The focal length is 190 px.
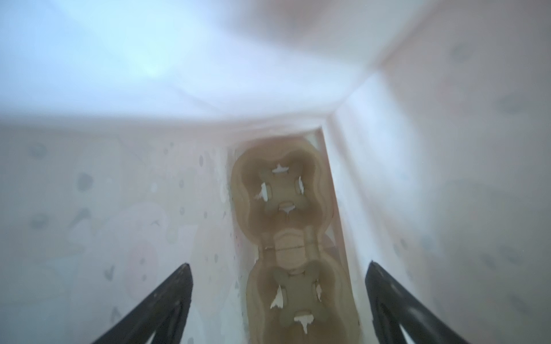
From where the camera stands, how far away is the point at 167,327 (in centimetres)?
8.2

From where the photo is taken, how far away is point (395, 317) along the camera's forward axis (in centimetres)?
7.1

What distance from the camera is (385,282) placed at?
7.9 centimetres

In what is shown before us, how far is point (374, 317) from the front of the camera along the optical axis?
0.274ft

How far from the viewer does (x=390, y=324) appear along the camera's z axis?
0.071m

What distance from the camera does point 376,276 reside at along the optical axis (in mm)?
84
